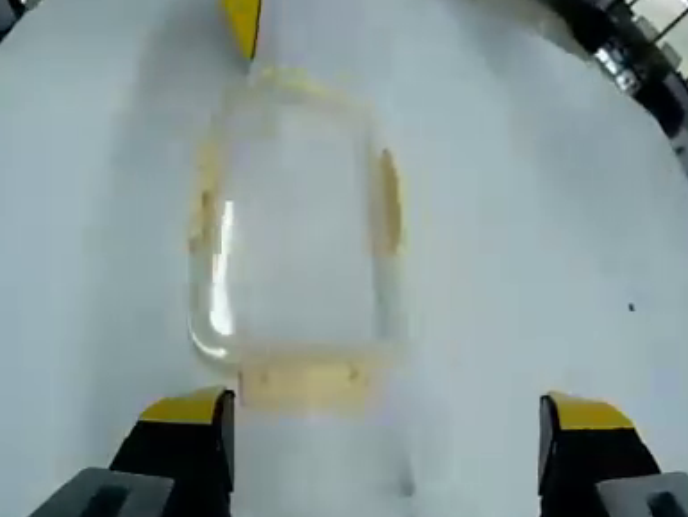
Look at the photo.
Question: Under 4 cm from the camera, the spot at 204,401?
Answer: nope

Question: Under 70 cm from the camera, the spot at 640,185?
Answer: yep

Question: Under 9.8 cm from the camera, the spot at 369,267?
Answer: nope

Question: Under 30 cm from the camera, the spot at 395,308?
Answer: yep

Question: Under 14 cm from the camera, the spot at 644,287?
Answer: nope

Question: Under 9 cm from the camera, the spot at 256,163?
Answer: nope

